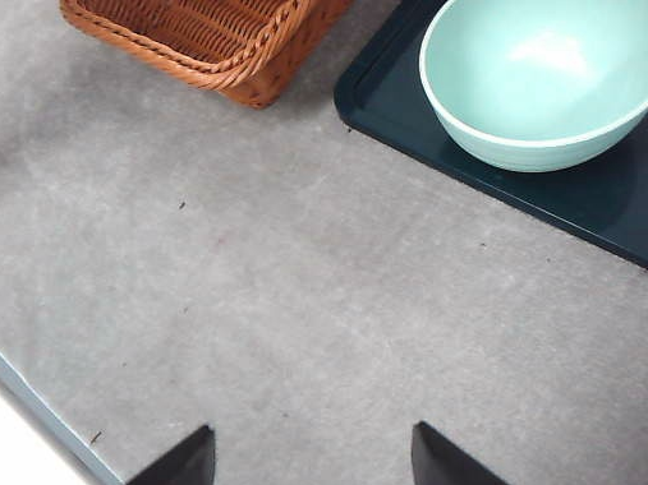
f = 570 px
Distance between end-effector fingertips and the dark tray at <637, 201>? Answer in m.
The distance from the fingertips to the dark tray at <637, 201> is 0.260 metres.
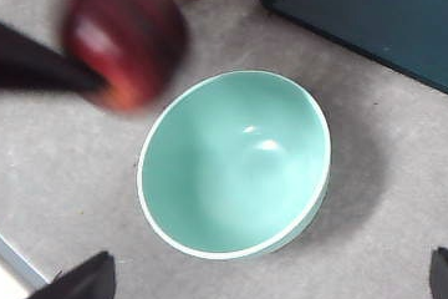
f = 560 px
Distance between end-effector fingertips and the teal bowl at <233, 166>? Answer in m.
The distance from the fingertips to the teal bowl at <233, 166> is 0.266 metres.
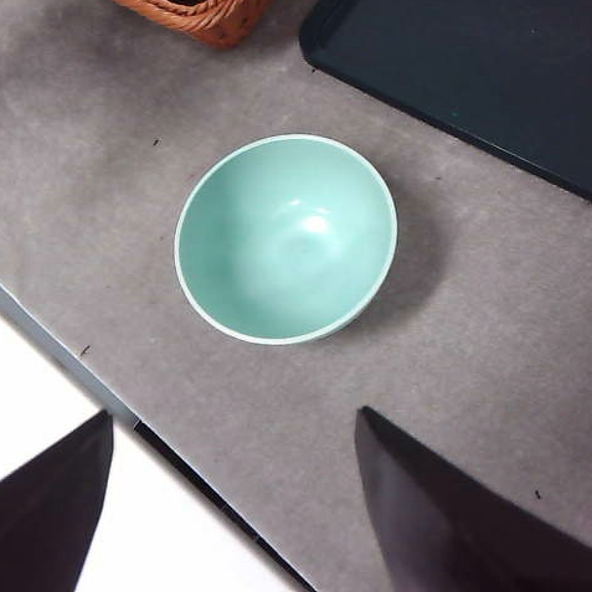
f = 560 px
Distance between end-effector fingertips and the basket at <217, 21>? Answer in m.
The distance from the fingertips to the basket at <217, 21> is 0.309 metres.
